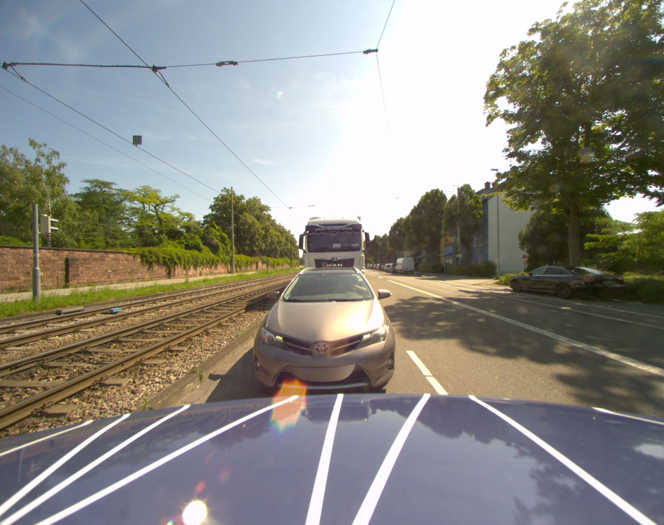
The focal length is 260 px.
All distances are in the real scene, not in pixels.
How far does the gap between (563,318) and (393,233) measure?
2194 inches

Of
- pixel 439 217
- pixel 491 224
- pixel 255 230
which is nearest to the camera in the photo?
pixel 491 224

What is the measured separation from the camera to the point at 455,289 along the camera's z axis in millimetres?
15153

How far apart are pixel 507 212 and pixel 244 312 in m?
33.2

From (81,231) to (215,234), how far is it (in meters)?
13.4

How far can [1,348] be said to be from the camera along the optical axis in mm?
5578

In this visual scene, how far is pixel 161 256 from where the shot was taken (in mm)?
20492

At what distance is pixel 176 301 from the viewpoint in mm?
11930

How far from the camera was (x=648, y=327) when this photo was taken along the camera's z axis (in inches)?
247

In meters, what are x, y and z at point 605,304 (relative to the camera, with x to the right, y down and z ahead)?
(10.84, 1.66, 9.68)

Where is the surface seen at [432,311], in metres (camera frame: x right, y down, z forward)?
(3.35, 1.60, 8.28)

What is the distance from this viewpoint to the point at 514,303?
10.2 metres

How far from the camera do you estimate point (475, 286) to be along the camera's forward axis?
60.1ft

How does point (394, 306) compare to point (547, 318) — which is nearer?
point (547, 318)

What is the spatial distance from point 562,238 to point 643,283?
9.34 metres

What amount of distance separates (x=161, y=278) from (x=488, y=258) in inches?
1342

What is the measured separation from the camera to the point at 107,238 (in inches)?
2192

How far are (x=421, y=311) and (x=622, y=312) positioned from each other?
7085 millimetres

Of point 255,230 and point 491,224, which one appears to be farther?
point 255,230

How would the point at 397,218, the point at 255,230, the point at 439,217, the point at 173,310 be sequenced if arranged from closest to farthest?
the point at 173,310
the point at 439,217
the point at 255,230
the point at 397,218

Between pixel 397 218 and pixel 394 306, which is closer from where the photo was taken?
pixel 394 306

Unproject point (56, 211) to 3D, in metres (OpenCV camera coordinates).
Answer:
(-27.32, -5.08, 26.56)

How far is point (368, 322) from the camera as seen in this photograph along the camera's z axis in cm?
311
